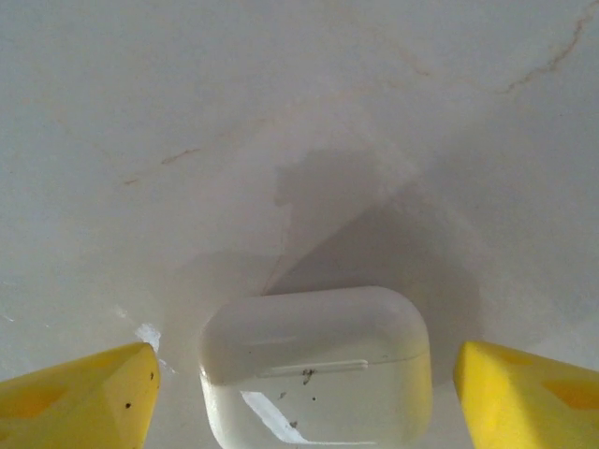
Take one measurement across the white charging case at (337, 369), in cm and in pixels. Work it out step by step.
Physical span ~ 5.6 cm
Opposite edges: (201, 378), (428, 364)
Apparent span = sqrt((428 - 201)**2 + (378 - 364)**2) = 227 px
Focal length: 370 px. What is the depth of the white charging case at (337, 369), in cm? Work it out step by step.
Distance from the camera = focal length * physical span / apparent span = 370 * 5.6 / 227 = 9.1 cm
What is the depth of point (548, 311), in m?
0.103
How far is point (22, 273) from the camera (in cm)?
11.2
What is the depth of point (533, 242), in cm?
10.1
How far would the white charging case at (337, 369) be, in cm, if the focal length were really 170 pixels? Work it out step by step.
Distance from the camera = focal length * physical span / apparent span = 170 * 5.6 / 227 = 4.2 cm
